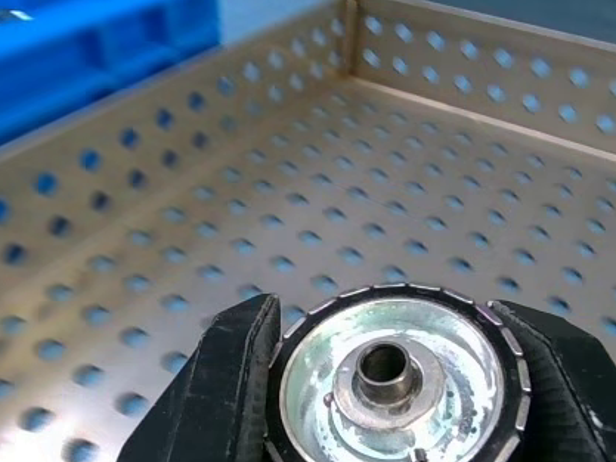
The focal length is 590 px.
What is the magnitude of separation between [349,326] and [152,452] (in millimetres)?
38

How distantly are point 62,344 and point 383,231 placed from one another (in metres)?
0.10

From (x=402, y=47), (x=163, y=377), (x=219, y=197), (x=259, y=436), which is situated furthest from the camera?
(x=402, y=47)

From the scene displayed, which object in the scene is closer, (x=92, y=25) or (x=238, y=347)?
(x=238, y=347)

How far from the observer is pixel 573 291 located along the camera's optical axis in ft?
0.56

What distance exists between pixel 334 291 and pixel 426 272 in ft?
0.10

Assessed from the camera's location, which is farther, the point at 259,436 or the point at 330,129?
the point at 330,129

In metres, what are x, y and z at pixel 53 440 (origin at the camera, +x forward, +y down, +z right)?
(0.129, 0.047, -0.057)

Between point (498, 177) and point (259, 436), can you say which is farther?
point (498, 177)

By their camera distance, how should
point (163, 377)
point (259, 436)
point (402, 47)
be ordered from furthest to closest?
point (402, 47), point (163, 377), point (259, 436)

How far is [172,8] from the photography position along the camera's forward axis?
198 millimetres

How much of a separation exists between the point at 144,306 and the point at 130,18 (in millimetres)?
92

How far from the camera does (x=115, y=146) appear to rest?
0.575ft

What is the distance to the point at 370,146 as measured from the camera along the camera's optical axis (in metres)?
0.23

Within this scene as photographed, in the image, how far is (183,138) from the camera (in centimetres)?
20.0

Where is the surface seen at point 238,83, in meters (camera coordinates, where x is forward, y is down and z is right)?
(0.214, -0.053, -0.025)

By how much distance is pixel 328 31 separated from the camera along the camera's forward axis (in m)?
0.25

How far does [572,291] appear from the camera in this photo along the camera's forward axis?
16.9cm

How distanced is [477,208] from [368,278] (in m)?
0.05

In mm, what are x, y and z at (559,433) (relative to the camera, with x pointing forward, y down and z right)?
(69, 25, 31)

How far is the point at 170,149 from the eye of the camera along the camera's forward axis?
0.20 metres

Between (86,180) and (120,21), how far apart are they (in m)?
0.05

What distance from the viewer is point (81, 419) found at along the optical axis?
0.438ft
